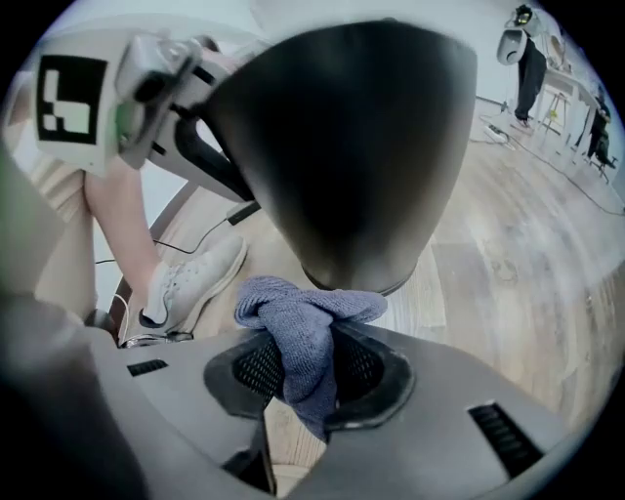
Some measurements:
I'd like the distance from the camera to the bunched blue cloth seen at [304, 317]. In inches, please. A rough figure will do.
3 in.

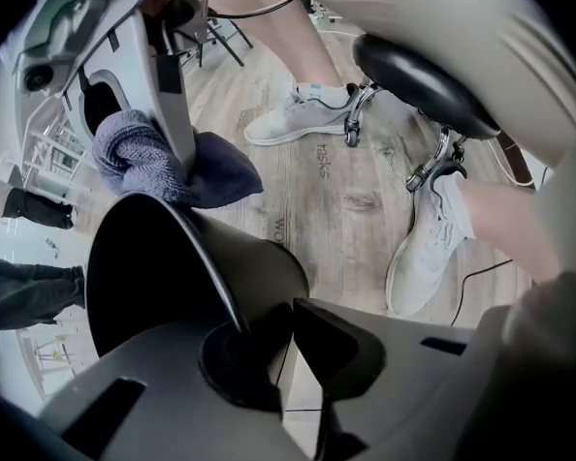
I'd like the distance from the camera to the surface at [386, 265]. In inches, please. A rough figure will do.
10 in.

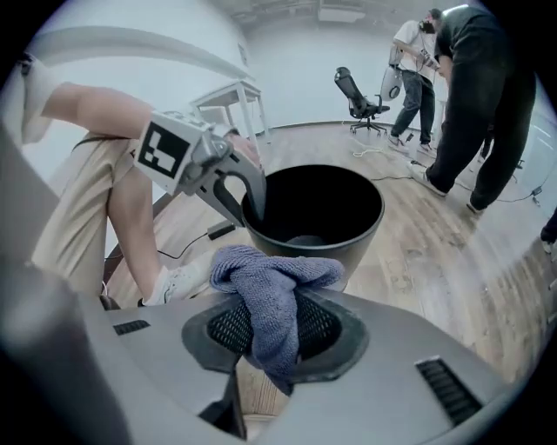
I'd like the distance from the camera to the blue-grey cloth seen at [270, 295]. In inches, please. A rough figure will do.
3 in.

